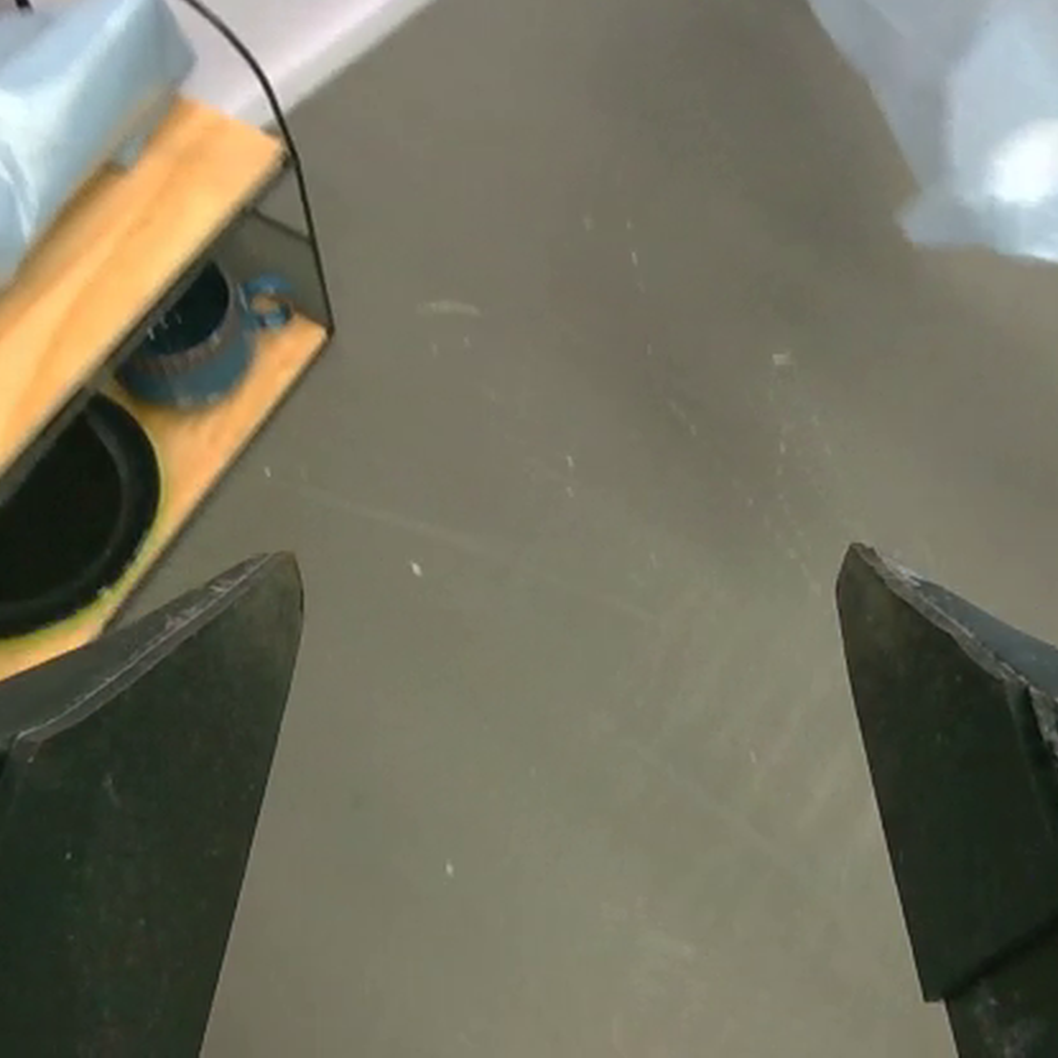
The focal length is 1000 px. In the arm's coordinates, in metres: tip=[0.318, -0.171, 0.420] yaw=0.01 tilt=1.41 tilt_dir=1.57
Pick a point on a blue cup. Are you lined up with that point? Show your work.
Blue cup: at (192, 358)
Going straight down, the gripper lands at: (523, 896)
Gap right in the picture: about -0.187 m
Gap up in the picture: about 0.251 m
Picture right, in the arm's axes = (cos(yaw), sin(yaw)) = (cos(0.01), sin(0.01)) = (1.000, 0.010)
Picture up, in the arm's axes = (-sin(yaw), cos(yaw)) = (-0.010, 1.000)
Move = gap right * picture right + gap up * picture up = -0.187 * (1.000, 0.010) + 0.251 * (-0.010, 1.000) = (-0.190, 0.249) m
Target = tip + move = (0.318, -0.171) + (-0.190, 0.249) = (0.128, 0.078) m
Distance to move = sqrt((-0.190)^2 + 0.249^2) = 0.313 m
Lined up (within 0.02 m)? 0.313 >= 0.02, so no
